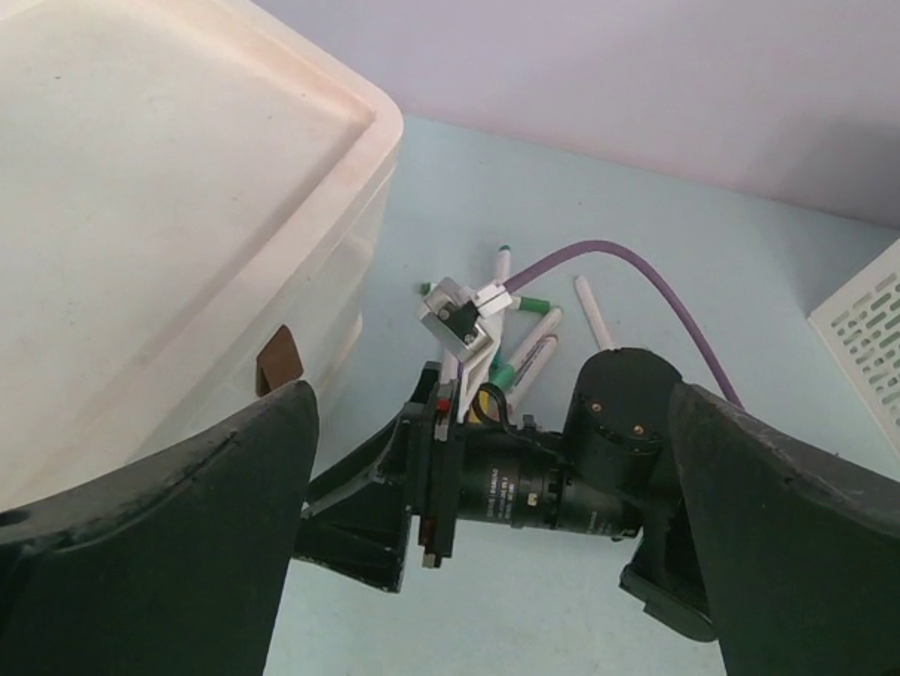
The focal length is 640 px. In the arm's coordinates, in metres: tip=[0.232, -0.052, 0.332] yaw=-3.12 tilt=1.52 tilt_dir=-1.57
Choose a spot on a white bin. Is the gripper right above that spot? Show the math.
White bin: at (132, 152)
Where the gripper would land: (341, 648)
Gap right in the image: about -0.133 m
Gap up in the image: about 0.144 m
Image right, in the arm's axes = (cos(yaw), sin(yaw)) = (cos(-3.12), sin(-3.12)) = (-1.000, -0.022)
Image up, in the arm's axes = (-sin(yaw), cos(yaw)) = (0.022, -1.000)
Move = gap right * image right + gap up * image up = -0.133 * (-1.000, -0.022) + 0.144 * (0.022, -1.000) = (0.136, -0.141) m
Goal = tip + move = (0.232, -0.052) + (0.136, -0.141) = (0.368, -0.193) m
Length of the move = sqrt(0.136^2 + (-0.141)^2) = 0.196 m
Lined up (within 0.02 m)? 0.196 >= 0.02, so no
